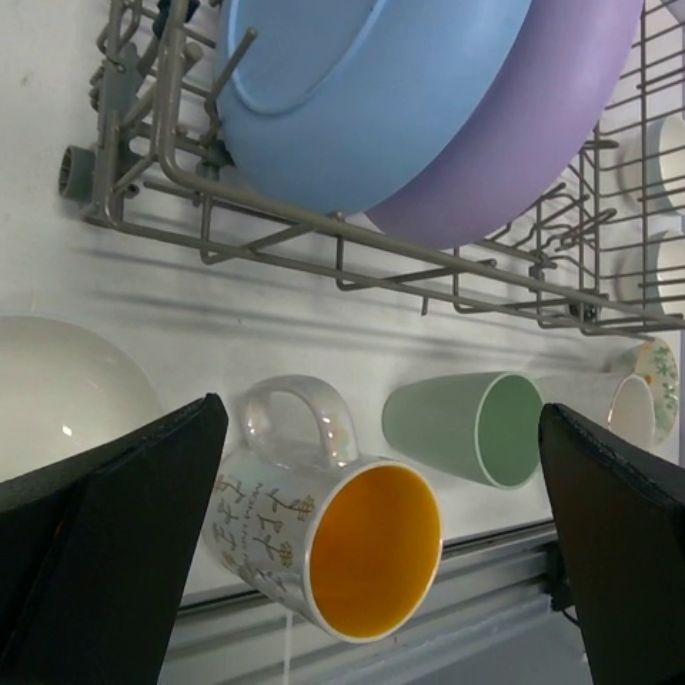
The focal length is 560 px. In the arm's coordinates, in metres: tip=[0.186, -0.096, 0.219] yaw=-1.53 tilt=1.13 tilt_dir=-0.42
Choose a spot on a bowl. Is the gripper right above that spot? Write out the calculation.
Bowl: pixel (551, 92)
Where the gripper would land: (127, 394)
Offset right in the picture ≈ 0.086 m
Offset up in the picture ≈ 0.122 m
Picture right, in the arm's axes = (cos(yaw), sin(yaw)) = (cos(-1.53), sin(-1.53)) = (0.041, -0.999)
Picture up, in the arm's axes = (-sin(yaw), cos(yaw)) = (0.999, 0.041)
Move = offset right × picture right + offset up × picture up = 0.086 × (0.041, -0.999) + 0.122 × (0.999, 0.041) = (0.125, -0.081) m
New position = tip + move = (0.186, -0.096) + (0.125, -0.081) = (0.311, -0.177) m
Length of the move = √(0.125² + (-0.081)²) = 0.149 m
Lined up (within 0.02 m)? 0.149 ≥ 0.02, so no
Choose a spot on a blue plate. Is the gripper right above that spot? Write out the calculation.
Blue plate: pixel (348, 93)
Where the gripper would land: (127, 394)
Offset right in the picture ≈ 0.022 m
Offset up in the picture ≈ 0.113 m
Picture right, in the arm's axes = (cos(yaw), sin(yaw)) = (cos(-1.53), sin(-1.53)) = (0.041, -0.999)
Picture up, in the arm's axes = (-sin(yaw), cos(yaw)) = (0.999, 0.041)
Move = offset right × picture right + offset up × picture up = 0.022 × (0.041, -0.999) + 0.113 × (0.999, 0.041) = (0.114, -0.017) m
New position = tip + move = (0.186, -0.096) + (0.114, -0.017) = (0.300, -0.113) m
Length of the move = √(0.114² + (-0.017)²) = 0.115 m
Lined up (within 0.02 m)? 0.115 ≥ 0.02, so no
